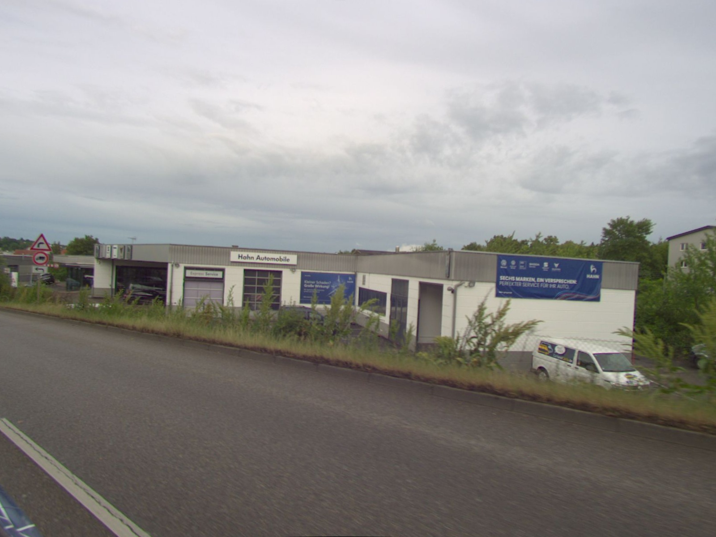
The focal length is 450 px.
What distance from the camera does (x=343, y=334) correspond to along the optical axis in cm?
904

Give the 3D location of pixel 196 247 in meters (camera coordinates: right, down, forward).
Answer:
(-12.49, -1.57, 34.10)

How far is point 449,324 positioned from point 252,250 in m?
19.3

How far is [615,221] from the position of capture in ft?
267

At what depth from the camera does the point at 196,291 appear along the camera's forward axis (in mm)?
34452

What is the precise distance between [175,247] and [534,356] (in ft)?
86.1

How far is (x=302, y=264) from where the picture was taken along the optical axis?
36.3 meters

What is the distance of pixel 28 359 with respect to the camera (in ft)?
25.7

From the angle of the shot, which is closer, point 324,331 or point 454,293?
point 324,331

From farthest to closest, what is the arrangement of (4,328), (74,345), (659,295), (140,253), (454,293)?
(140,253)
(659,295)
(454,293)
(4,328)
(74,345)

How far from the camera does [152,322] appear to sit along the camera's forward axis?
36.0 ft

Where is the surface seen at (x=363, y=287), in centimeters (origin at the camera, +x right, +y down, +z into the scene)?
(41, 146, 3560)

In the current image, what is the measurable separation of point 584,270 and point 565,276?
3.66 ft

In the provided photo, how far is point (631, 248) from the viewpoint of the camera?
78387 millimetres

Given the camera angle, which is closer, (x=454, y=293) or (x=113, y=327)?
(x=113, y=327)

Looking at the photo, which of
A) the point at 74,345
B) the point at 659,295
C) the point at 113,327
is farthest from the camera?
the point at 659,295

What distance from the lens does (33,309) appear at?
16.6m

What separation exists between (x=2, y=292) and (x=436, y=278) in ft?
73.6

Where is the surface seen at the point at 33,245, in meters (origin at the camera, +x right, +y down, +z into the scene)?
(-13.74, -0.97, 18.46)

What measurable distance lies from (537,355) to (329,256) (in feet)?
66.5

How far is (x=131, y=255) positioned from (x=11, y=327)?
28223mm

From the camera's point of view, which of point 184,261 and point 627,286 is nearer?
point 627,286

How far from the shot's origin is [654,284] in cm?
3254
